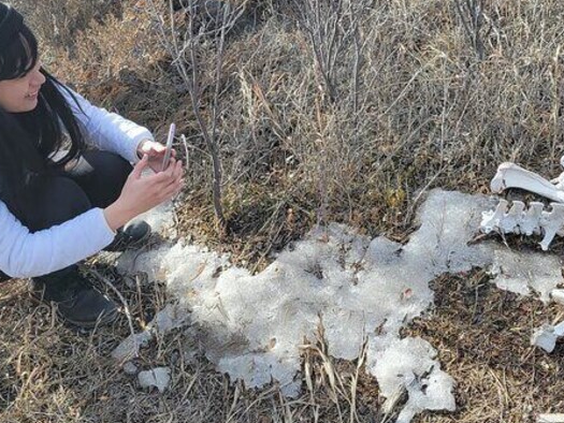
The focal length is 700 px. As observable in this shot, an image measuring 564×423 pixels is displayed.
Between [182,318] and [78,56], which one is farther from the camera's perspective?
[78,56]

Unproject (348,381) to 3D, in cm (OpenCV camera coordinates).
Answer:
(21, 53, 216)

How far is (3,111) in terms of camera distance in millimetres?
1995

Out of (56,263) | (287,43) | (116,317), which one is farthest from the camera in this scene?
(287,43)

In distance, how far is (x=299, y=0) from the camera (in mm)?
3589

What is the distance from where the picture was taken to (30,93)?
2020mm

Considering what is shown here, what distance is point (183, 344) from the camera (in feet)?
7.80

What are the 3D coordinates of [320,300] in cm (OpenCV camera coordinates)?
(13, 30, 238)

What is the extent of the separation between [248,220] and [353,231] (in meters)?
0.42

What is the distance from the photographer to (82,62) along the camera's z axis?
11.7 ft

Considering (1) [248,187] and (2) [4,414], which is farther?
(1) [248,187]

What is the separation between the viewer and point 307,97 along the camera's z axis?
120 inches

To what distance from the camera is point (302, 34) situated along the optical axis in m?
3.17

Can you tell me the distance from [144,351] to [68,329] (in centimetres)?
31

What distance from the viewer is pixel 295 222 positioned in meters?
2.67

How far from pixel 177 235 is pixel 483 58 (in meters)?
1.48

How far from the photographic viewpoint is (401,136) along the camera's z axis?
280 cm

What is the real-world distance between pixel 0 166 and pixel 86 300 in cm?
60

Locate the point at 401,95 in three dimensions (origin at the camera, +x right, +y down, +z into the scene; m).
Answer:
(0.47, -0.46, 2.74)

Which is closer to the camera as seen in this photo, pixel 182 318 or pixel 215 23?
pixel 182 318

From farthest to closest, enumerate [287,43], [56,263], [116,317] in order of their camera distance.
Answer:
1. [287,43]
2. [116,317]
3. [56,263]

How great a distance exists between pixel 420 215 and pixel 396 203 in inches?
3.9

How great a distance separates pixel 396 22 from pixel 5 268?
2.00 m
